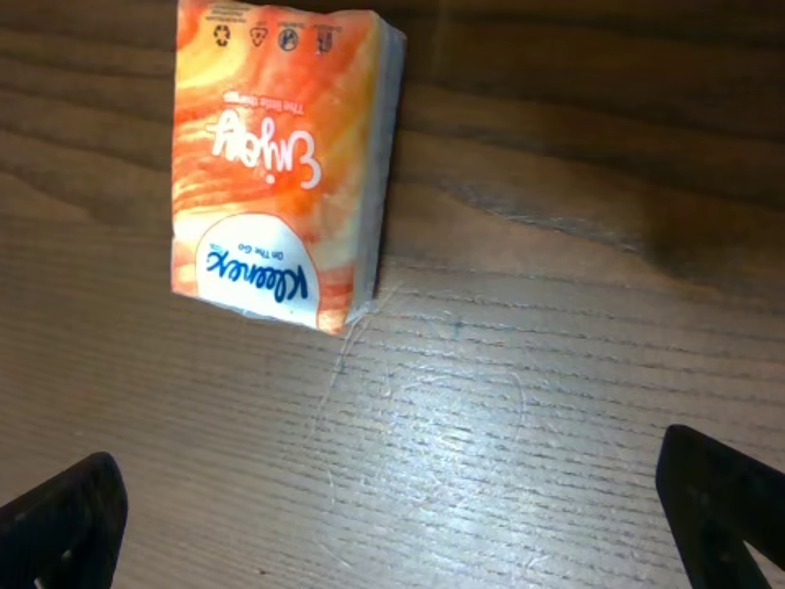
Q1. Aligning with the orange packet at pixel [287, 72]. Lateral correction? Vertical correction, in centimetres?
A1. left: 2.0 cm, then up: 6.7 cm

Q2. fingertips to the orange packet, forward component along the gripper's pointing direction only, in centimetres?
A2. 5.4 cm

